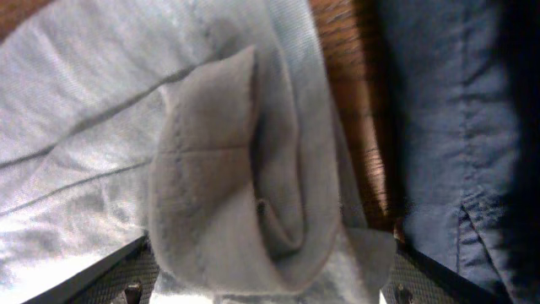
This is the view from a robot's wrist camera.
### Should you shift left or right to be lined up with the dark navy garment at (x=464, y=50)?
right

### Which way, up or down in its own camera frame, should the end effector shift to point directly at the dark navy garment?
up

